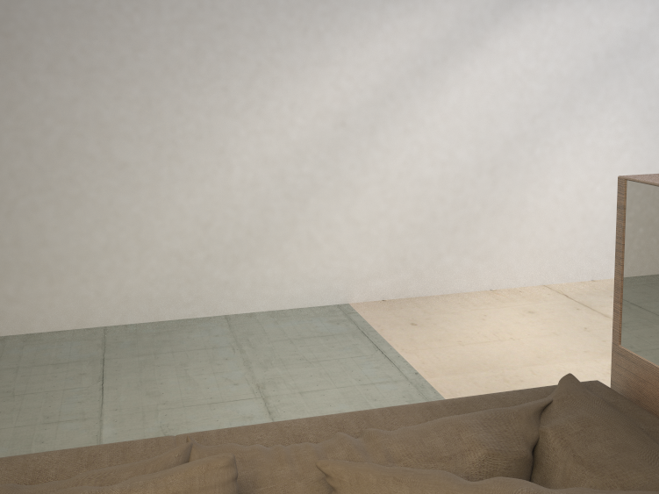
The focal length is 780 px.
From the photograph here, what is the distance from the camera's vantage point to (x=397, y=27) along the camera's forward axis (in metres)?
3.88

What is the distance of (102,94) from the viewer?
358 centimetres

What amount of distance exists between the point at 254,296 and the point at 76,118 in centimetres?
123

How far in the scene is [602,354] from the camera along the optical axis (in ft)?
11.0

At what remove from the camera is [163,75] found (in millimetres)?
3634

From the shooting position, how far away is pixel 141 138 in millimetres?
3668

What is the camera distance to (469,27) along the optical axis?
3981mm

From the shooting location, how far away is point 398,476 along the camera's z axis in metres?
1.05

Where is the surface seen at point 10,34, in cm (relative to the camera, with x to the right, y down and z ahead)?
(-144, -96, 342)

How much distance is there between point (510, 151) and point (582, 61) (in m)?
0.64

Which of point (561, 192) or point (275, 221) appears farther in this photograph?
point (561, 192)

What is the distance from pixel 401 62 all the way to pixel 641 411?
2.84 m

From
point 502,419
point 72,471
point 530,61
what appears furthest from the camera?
point 530,61

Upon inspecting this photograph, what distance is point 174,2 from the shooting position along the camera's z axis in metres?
3.57

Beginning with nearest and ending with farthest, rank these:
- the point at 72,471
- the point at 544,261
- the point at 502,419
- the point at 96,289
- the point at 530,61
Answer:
the point at 72,471, the point at 502,419, the point at 96,289, the point at 530,61, the point at 544,261

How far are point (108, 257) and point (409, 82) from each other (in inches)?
68.7

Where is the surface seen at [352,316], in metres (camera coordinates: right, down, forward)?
(0.11, 0.34, 3.92)

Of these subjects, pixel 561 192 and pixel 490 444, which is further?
pixel 561 192

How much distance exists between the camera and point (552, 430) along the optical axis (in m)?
1.24

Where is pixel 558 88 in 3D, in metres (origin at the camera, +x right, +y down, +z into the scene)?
(1.25, -0.87, 4.19)

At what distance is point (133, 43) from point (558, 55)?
2.24 m

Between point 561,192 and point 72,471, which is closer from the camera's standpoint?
point 72,471

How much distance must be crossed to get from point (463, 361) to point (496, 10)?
6.15ft
